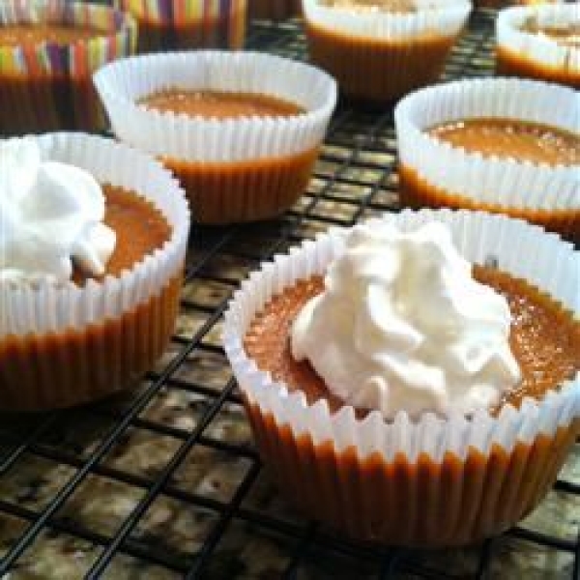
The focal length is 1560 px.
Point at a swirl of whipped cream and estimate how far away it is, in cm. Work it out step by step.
Position in the image: (407, 327)
Edges: (320, 294), (519, 371)
Apparent size = sqrt((519 - 320)^2 + (371 - 294)^2) = 213 px
Real size: about 4.1 cm
Depth = focal length * real size / apparent size = 1560 * 4.1 / 213 = 30.0 cm
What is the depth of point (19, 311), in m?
0.319
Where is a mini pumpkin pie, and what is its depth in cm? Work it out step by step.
Position in the image: (224, 125)
Edges: (97, 86), (317, 154)
Apparent size = sqrt((317 - 97)^2 + (154 - 86)^2) = 230 px
Real size: about 6.0 cm
Depth = focal length * real size / apparent size = 1560 * 6.0 / 230 = 40.7 cm
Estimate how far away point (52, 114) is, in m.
0.452
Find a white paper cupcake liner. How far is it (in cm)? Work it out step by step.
Position in the image: (429, 427)
Edges: (238, 381), (577, 314)
Apparent size = sqrt((577 - 238)^2 + (381 - 314)^2) = 346 px
Real size: about 6.6 cm
Depth = focal length * real size / apparent size = 1560 * 6.6 / 346 = 29.8 cm
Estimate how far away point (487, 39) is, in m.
0.550
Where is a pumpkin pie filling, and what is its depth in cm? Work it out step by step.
Position in the image: (235, 176)
Edges: (173, 89), (281, 211)
Apparent size = sqrt((281 - 173)^2 + (211 - 89)^2) = 163 px
Real size: about 4.2 cm
Depth = focal length * real size / apparent size = 1560 * 4.2 / 163 = 40.2 cm
